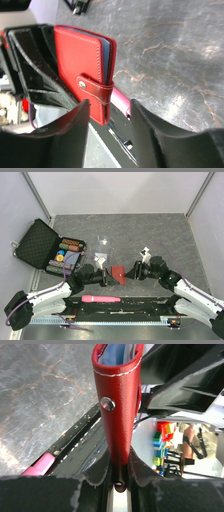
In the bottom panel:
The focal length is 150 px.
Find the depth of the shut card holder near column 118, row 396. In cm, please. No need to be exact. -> 6 centimetres
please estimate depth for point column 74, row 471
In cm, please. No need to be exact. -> 30 centimetres
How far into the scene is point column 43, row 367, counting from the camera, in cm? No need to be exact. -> 23 centimetres
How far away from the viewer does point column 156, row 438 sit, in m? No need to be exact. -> 0.79 metres
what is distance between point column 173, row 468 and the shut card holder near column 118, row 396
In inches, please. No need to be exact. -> 172 inches
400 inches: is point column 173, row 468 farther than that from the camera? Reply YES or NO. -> NO
